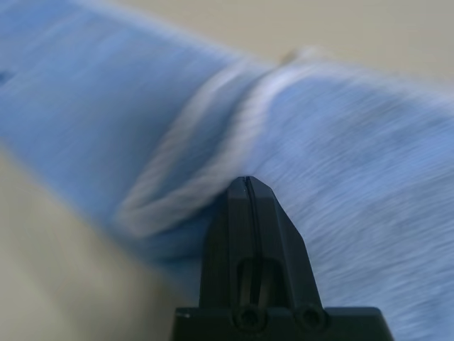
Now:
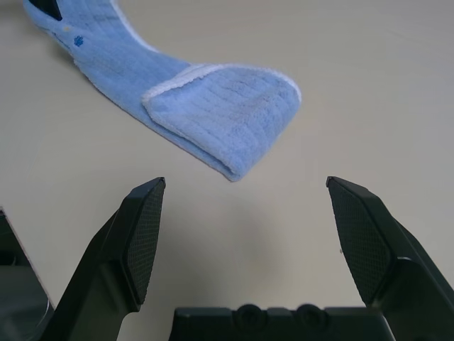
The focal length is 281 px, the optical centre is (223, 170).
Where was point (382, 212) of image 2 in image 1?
on the gripper
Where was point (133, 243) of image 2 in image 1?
on the gripper
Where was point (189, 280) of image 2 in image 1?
out of view
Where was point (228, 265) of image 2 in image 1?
out of view
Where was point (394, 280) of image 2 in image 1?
on the gripper
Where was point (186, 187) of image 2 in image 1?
out of view
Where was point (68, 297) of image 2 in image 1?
on the gripper
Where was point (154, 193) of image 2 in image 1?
on the gripper
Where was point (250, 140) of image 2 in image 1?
out of view
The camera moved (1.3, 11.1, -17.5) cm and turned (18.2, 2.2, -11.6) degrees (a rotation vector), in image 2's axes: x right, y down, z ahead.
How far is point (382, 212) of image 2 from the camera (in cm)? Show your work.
Match in image 1: it moves with the camera, so can't triangulate
Depth ~ 9.1 cm
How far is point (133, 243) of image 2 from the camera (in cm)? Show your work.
Match in image 1: it moves with the camera, so can't triangulate
Depth ~ 8.7 cm
